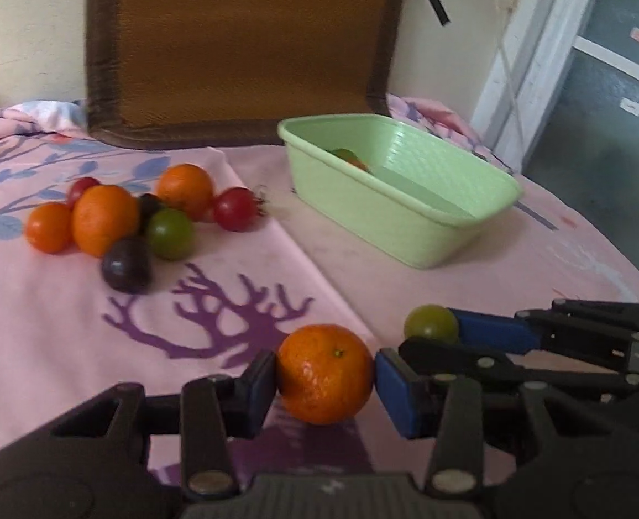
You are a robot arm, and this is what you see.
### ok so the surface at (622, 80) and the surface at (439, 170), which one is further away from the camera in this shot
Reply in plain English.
I'd go with the surface at (622, 80).

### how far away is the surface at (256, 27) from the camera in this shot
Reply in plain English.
40.2 cm, roughly.

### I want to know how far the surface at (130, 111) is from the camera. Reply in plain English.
Looks like 38.7 cm.

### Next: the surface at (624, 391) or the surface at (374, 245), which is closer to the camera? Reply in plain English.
That's the surface at (624, 391).

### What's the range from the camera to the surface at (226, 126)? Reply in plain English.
Maybe 40.5 cm.

